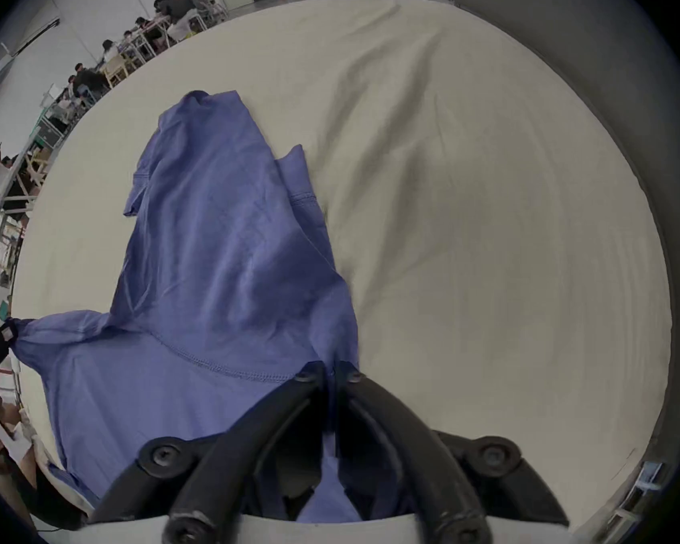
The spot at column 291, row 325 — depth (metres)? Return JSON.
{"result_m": 0.170}
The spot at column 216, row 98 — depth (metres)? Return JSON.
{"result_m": 0.187}
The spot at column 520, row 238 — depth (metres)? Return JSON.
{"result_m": 0.133}
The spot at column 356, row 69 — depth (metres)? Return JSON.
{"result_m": 0.198}
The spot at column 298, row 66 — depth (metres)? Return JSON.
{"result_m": 0.212}
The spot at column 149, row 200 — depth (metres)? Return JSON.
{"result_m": 0.164}
